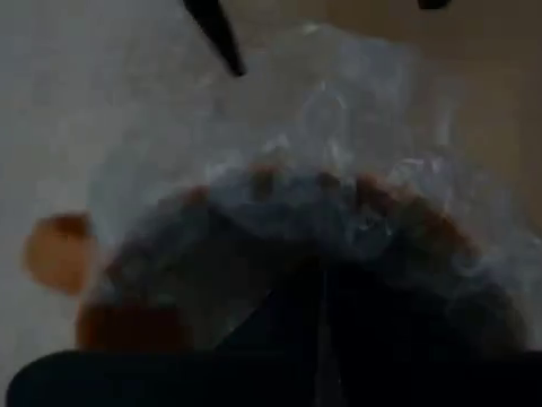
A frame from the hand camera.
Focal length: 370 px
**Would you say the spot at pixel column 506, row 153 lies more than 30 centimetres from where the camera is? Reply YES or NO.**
NO

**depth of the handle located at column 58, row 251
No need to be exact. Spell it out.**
sixteen centimetres

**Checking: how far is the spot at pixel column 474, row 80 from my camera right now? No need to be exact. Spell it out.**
eighteen centimetres

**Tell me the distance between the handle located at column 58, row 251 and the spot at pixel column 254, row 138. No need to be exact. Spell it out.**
ten centimetres

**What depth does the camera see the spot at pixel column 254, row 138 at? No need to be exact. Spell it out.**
seventeen centimetres

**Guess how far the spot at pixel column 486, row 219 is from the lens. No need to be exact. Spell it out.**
seventeen centimetres

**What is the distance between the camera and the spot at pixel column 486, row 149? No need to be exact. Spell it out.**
eighteen centimetres

